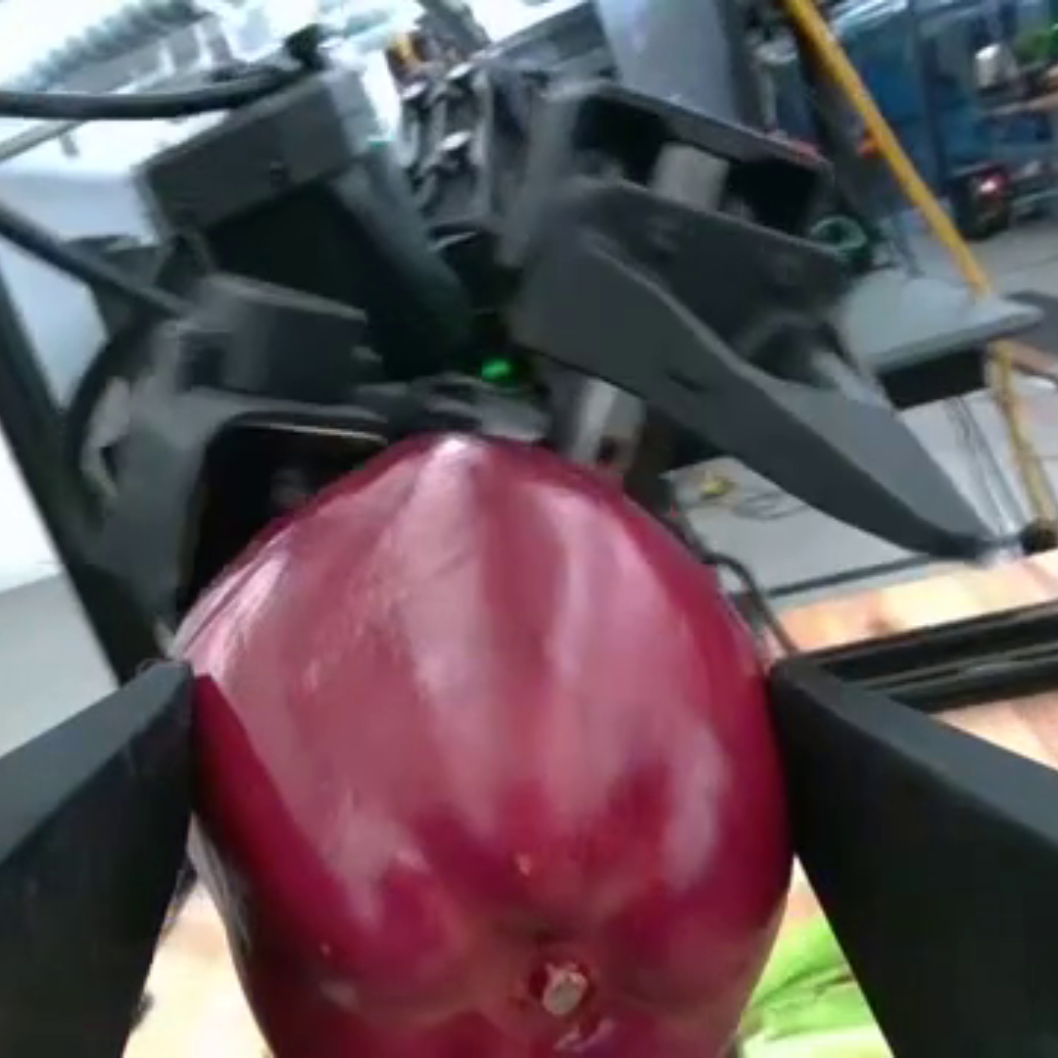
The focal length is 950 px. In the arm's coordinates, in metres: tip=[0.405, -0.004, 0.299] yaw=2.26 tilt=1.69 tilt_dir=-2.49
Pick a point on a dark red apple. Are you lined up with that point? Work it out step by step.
Dark red apple: at (483, 747)
Going straight down, the gripper lands at: (494, 696)
Offset right in the image: about -0.002 m
Offset up in the image: about -0.023 m
Image right, in the arm's axes = (cos(yaw), sin(yaw)) = (cos(2.26), sin(2.26)) = (-0.636, 0.772)
Image up, in the arm's axes = (-sin(yaw), cos(yaw)) = (-0.772, -0.636)
Move = offset right * image right + offset up * image up = -0.002 * (-0.636, 0.772) + (-0.023) * (-0.772, -0.636) = (0.019, 0.013) m
New position = tip + move = (0.405, -0.004) + (0.019, 0.013) = (0.424, 0.009) m
Length of the move = sqrt(0.019^2 + 0.013^2) = 0.023 m
Lined up (within 0.02 m)? 0.023 >= 0.02, so no
